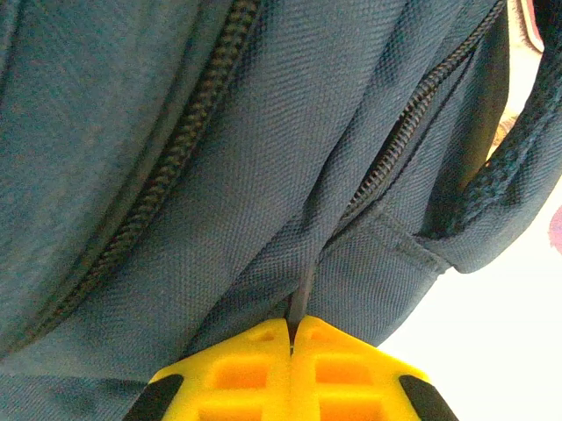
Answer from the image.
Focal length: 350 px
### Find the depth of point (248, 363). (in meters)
around 0.072 meters

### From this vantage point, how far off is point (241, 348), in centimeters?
around 7.4 centimeters

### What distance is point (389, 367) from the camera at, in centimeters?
around 6.6 centimeters

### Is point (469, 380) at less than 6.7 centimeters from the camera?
no

